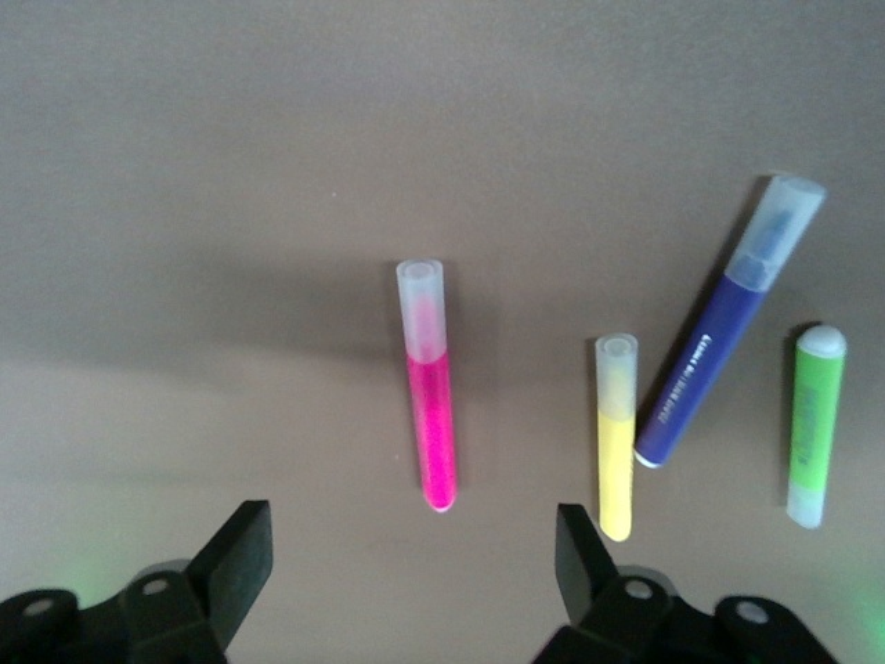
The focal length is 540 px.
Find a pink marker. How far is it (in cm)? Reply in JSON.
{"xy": [419, 277], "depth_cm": 18.1}
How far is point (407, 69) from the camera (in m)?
0.146
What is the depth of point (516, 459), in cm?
25.1
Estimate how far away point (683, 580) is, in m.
0.328
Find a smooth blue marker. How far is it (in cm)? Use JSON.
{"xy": [791, 201], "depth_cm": 16.5}
